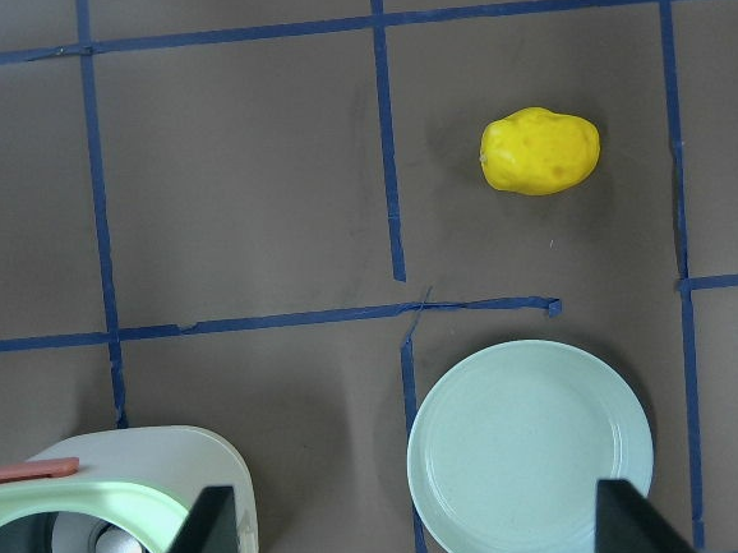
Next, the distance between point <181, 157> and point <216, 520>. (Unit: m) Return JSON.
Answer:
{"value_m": 0.409}
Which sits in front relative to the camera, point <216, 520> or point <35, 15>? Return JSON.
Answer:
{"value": "point <216, 520>"}
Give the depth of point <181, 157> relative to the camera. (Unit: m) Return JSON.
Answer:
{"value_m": 0.488}
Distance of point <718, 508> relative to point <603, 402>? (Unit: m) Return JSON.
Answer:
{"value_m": 0.144}
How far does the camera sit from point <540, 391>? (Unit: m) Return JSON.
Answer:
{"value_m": 0.485}
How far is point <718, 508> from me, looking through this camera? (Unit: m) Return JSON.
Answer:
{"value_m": 0.499}
